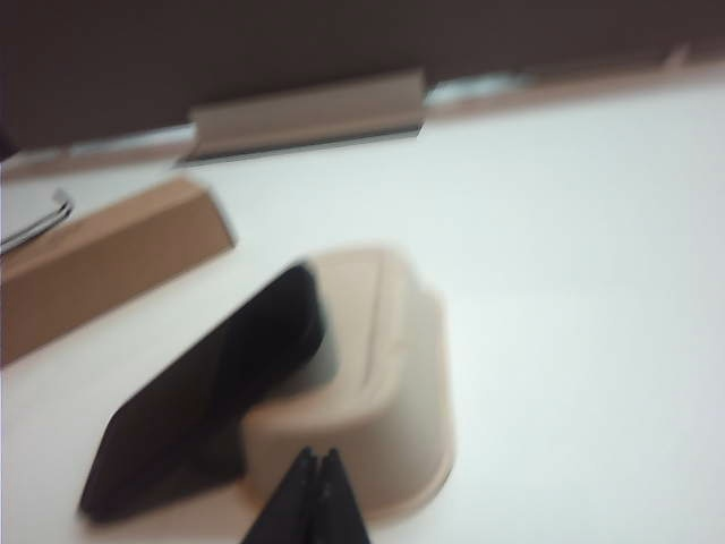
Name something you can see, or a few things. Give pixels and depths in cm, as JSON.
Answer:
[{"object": "bowl", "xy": [375, 374], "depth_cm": 23.3}]

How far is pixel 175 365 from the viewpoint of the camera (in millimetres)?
304

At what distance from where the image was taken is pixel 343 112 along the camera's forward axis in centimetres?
74.7

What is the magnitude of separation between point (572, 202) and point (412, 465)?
28.5 centimetres

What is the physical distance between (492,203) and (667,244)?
147 mm

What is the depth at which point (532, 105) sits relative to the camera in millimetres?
642

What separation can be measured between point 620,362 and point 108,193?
2.255ft

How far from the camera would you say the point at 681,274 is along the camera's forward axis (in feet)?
1.056

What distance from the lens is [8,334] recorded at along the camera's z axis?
0.398 m

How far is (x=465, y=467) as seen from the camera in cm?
24.2

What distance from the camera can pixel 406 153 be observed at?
0.603 m

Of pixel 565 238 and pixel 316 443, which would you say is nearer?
pixel 316 443

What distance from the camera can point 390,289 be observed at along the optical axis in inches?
11.54

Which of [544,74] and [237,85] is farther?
[237,85]

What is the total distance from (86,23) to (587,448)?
2.919 ft

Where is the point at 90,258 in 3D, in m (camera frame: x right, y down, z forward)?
(-0.224, -0.009, 0.416)

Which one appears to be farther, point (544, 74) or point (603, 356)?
point (544, 74)

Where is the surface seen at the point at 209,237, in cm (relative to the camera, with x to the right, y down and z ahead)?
(-14.7, -3.0, 47.3)
